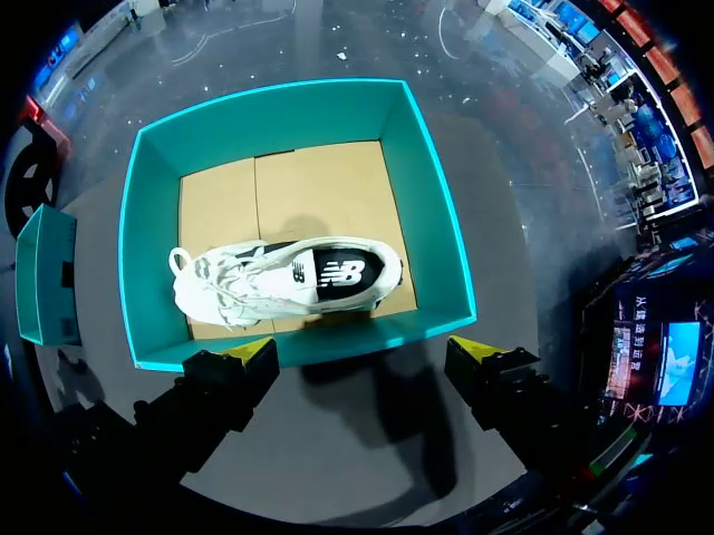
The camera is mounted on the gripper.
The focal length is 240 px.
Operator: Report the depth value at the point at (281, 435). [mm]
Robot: 279 mm
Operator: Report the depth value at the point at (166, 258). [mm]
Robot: 254 mm
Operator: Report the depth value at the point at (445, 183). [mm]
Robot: 228 mm
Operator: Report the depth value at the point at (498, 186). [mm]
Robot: 414 mm
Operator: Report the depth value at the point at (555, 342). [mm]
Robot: 1281 mm
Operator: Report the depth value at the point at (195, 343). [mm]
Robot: 250 mm
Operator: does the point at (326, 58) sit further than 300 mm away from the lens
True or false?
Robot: true
